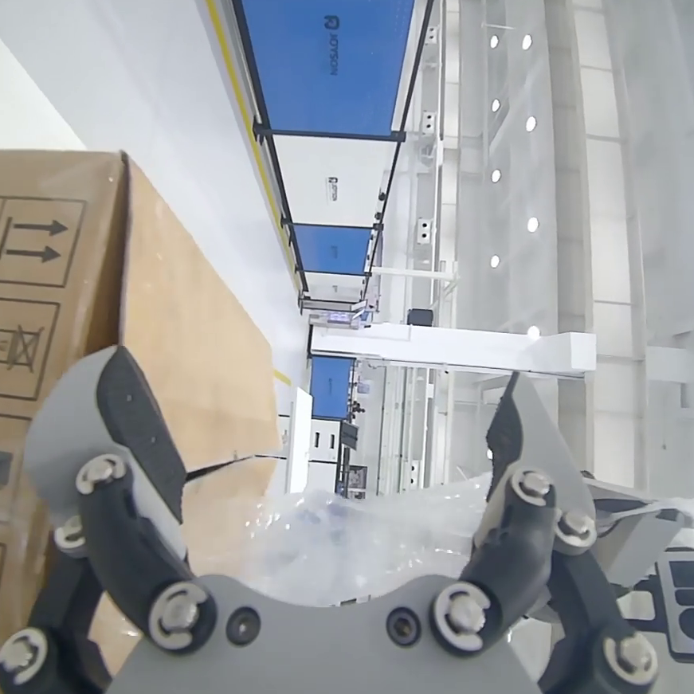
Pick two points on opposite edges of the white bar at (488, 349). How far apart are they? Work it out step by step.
Real size ~ 411.4 cm
Edge pixels: (312, 341), (595, 355)
Size in pixels = sqrt((595 - 312)**2 + (355 - 341)**2) = 283 px
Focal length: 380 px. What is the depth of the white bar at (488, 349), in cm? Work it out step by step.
Depth = focal length * real size / size in pixels = 380 * 411.4 / 283 = 552.4 cm
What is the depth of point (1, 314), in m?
0.124
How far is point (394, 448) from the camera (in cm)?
704.5
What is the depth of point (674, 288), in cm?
446.0
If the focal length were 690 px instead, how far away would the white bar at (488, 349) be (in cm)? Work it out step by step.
Depth = focal length * real size / size in pixels = 690 * 411.4 / 283 = 1003.1 cm
